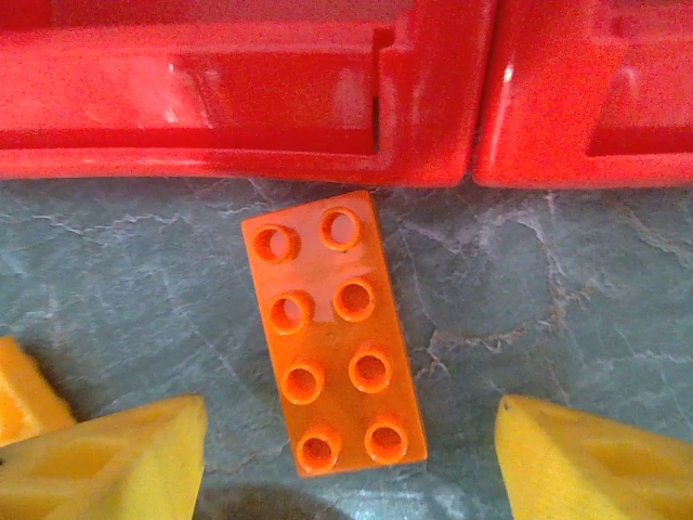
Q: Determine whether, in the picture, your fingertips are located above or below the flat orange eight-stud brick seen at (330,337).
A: The fingertips appear below the flat orange eight-stud brick seen at (330,337) in the picture.
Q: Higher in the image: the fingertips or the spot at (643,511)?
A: The fingertips are higher in the image.
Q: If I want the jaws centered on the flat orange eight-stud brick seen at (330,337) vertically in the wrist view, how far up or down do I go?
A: Estimate: 1.3 cm up.
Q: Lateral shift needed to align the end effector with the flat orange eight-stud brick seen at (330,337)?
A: From here, 0.5 cm left.
